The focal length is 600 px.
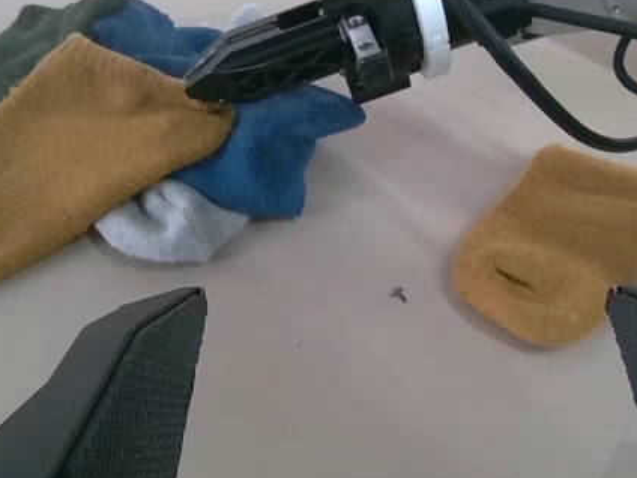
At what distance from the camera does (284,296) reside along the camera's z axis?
0.250 m

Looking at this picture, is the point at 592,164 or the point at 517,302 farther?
the point at 592,164

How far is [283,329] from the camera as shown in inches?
9.38

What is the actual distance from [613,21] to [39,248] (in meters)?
0.254

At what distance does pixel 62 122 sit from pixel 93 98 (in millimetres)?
19

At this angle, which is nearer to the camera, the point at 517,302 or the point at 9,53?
the point at 517,302

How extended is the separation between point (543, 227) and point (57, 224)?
22.2 centimetres

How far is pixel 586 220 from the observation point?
29.3cm

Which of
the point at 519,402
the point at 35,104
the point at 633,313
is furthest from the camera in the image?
the point at 35,104

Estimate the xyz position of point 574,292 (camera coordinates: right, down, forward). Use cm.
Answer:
(11.4, 2.4, 25.6)

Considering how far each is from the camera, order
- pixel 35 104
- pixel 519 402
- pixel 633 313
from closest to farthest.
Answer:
1. pixel 633 313
2. pixel 519 402
3. pixel 35 104

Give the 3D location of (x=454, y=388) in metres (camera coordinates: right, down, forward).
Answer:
(0.053, 0.059, 0.227)

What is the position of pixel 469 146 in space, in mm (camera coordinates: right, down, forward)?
(88, -54, 343)

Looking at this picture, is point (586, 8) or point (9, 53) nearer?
point (586, 8)

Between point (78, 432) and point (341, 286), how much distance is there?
0.200m

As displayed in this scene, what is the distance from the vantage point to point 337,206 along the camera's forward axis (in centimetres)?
29.4

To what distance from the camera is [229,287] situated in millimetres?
252

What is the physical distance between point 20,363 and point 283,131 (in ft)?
0.484

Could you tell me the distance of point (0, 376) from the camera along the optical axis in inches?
8.41

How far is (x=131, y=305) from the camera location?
9.0 cm

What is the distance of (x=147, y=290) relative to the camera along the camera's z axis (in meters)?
0.246

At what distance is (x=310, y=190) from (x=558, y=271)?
0.412 feet

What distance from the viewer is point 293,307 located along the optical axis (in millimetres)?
247
